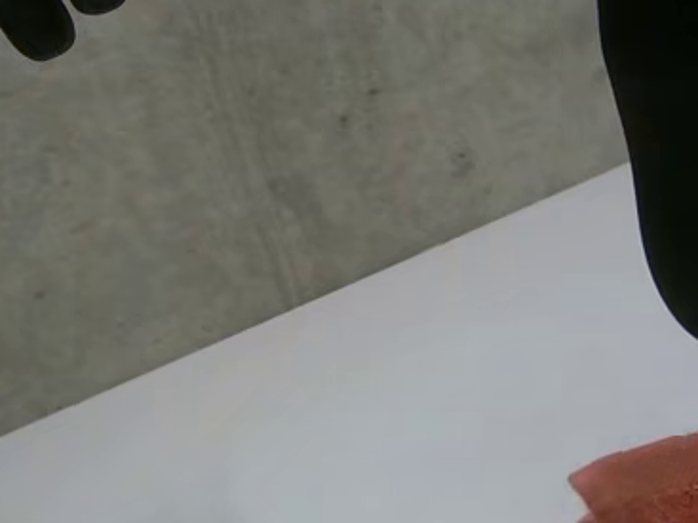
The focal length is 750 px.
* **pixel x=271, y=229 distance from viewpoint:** 27.1 in
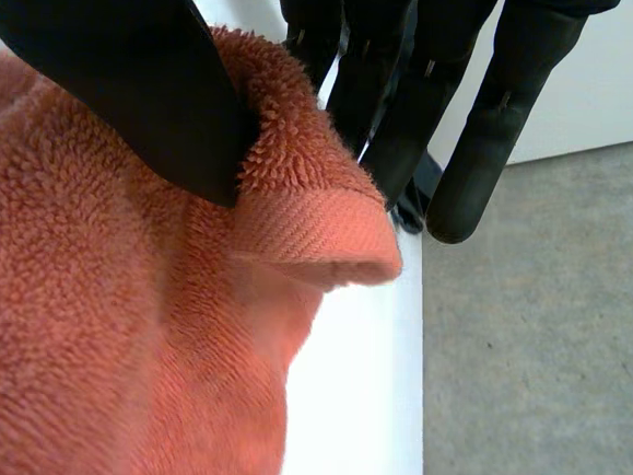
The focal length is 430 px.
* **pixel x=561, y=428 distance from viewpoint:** 21.2 in
